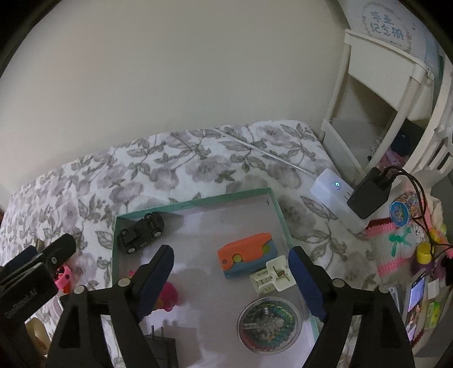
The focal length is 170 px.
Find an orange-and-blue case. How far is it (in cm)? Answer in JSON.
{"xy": [245, 255], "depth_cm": 19.3}
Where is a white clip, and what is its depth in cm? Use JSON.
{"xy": [273, 274], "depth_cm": 16.0}
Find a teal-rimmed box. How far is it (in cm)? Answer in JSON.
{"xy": [198, 202], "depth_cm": 23.0}
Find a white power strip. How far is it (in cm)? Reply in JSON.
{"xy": [337, 195], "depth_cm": 22.9}
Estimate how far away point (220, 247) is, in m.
0.219
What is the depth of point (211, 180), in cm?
28.0
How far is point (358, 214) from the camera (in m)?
0.206
